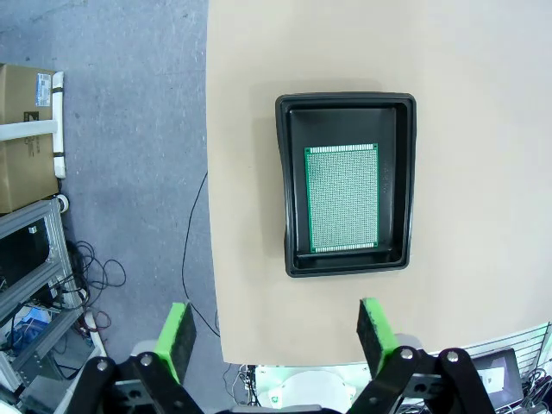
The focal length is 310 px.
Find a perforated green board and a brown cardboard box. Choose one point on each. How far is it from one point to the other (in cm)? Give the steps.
Perforated green board: at (341, 172), depth ≈ 32.4 cm
Brown cardboard box: at (28, 177), depth ≈ 99.8 cm
Offset across the image ≈ 111.6 cm
Depth offset = 99.8 − 32.4 = 67.4 cm
Straight-line distance = √(offset across the image² + depth offset²) = √(111.6² + 67.4²) = 130.4 cm
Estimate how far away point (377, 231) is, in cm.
34.4
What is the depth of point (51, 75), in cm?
103.1
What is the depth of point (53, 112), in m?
1.092
